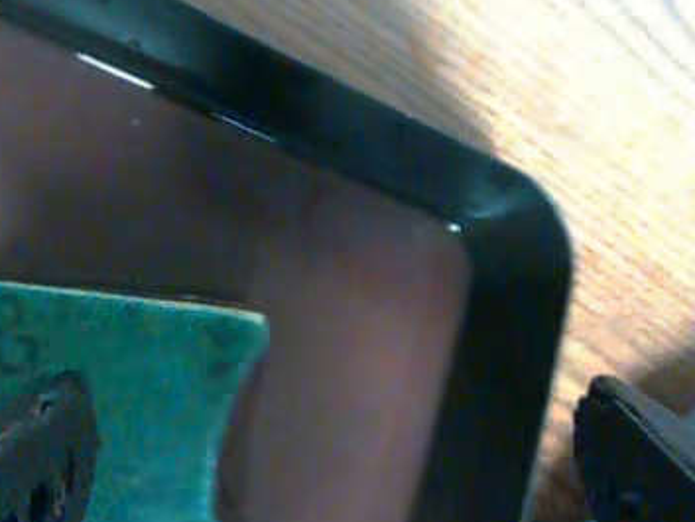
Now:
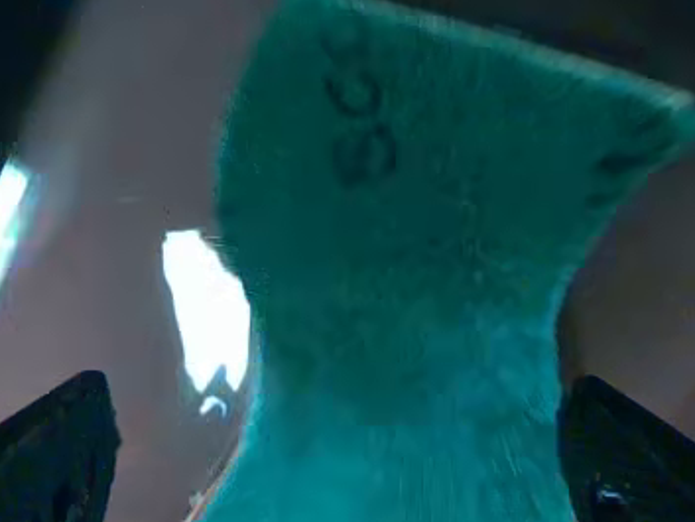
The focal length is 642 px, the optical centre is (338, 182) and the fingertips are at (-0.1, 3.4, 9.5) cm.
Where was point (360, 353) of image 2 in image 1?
out of view
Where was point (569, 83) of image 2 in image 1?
[174, 320]
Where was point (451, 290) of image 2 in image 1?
[117, 498]
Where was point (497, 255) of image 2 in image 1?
[146, 458]
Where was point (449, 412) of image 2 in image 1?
out of view
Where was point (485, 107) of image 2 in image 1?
[118, 346]
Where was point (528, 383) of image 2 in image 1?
out of view
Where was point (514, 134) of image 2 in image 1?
[144, 363]
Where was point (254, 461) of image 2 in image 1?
out of view
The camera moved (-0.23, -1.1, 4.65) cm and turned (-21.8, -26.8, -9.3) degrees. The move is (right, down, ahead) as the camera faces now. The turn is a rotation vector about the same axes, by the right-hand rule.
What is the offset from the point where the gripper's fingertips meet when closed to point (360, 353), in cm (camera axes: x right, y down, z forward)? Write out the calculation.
Same point in image 1: out of view, so can't triangulate
Depth by eye ≈ 11.3 cm
Right of the camera = (x - centre x) · depth / focal length = (360 - 338) · 11.3 / 642 = 0.4 cm
Down from the camera = (y - centre y) · depth / focal length = (353 - 182) · 11.3 / 642 = 3.0 cm
Offset = (right, down, depth) - fingertips = (0.4, 3.0, 11.3) - (-0.1, 3.4, 9.5) = (0.5, -0.4, 1.8) cm
Between the fingers? no
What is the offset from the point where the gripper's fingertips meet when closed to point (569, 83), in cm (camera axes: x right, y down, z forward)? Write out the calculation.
Same point in image 1: (174, 320)
Lens distortion: small
Corrected for the turn = (174, 320) rotated by (21.8, 26.8, 9.3) degrees = (483, 66)
Parallax in x = 483 - 569 = -86 px
Pixels from centre = 483 - 338 = 145 px
Depth = (focal length · move right - pixels from centre · move ahead) / parallax = (642 · (-0.23) - 145 · 4.65) / (-86) = (-147.66 - 674.25) / (-86) = -821.91 / (-86) = 9.6 cm
Right of the camera = (x - centre x) · depth / focal length = (569 - 338) · 9.6 / 642 = 3.5 cm
Down from the camera = (y - centre y) · depth / focal length = (83 - 182) · 9.6 / 642 = -1.5 cm
Offset = (right, down, depth) - fingertips = (3.5, -1.5, 9.6) - (-0.1, 3.4, 9.5) = (3.6, -4.9, 0.1) cm
Between the fingers? no
